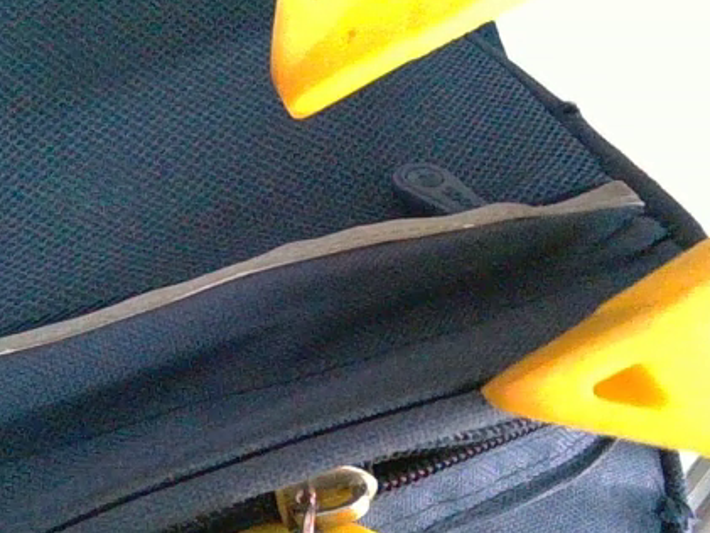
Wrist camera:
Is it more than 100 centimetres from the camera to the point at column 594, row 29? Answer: no
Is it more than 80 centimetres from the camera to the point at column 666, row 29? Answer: no
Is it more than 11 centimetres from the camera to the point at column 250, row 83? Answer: yes
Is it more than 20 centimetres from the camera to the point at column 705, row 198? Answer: yes
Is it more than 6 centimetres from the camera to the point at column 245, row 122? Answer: yes
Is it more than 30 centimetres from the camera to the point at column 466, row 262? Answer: no
